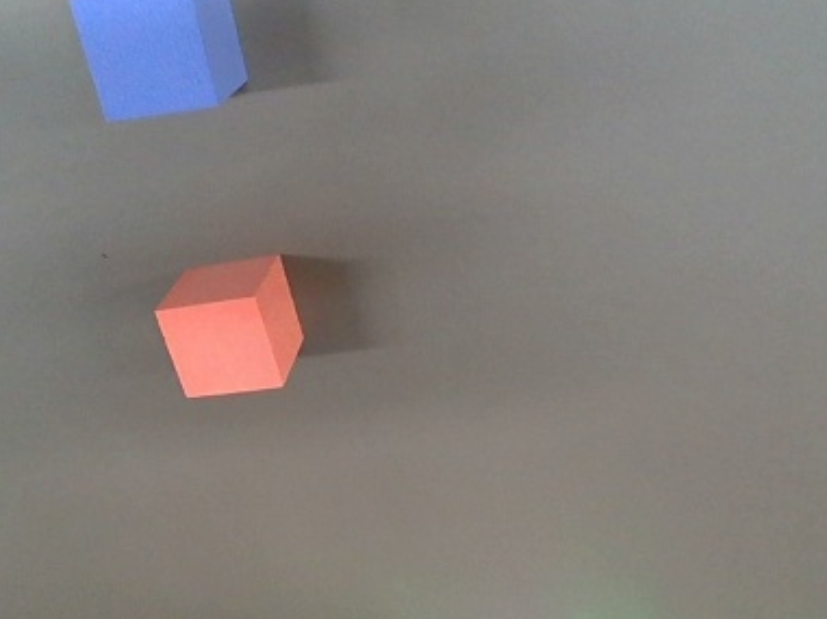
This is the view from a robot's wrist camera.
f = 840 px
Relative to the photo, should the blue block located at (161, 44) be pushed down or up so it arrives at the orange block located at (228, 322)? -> Down.
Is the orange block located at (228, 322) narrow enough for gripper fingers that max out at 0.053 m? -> No.
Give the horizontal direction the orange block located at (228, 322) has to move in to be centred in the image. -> Right.
